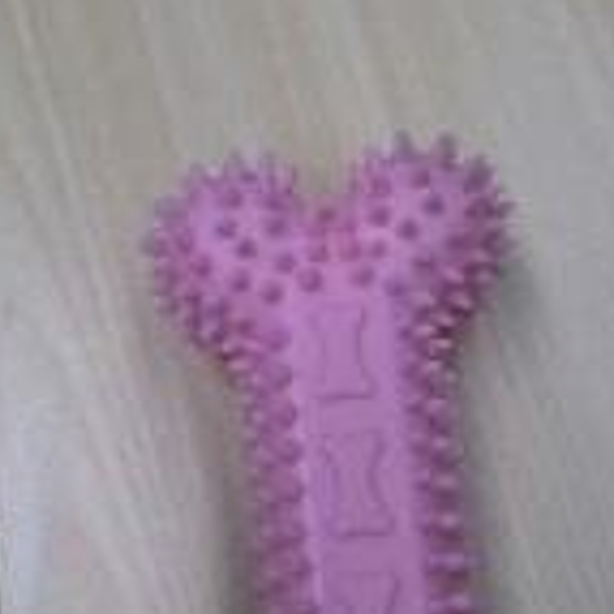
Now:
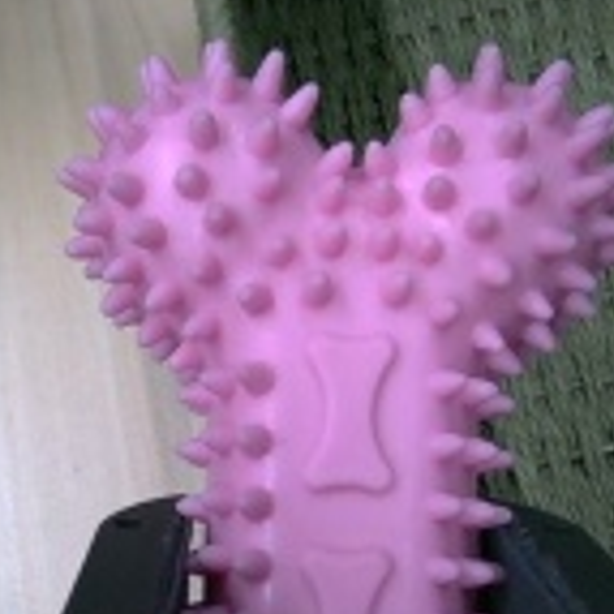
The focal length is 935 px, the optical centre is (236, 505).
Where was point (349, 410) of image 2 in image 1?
moved
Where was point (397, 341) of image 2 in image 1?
moved
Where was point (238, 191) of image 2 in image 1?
moved
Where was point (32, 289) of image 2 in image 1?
out of view
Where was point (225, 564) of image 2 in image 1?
on the gripper
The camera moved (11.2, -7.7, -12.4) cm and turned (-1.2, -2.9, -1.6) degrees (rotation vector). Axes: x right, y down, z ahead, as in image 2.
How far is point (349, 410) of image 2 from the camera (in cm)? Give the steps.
In image 1: it moved, so can't triangulate
Estimated depth ~ 7.6 cm
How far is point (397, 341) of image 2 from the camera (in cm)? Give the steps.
In image 1: it moved, so can't triangulate
Estimated depth ~ 7.7 cm
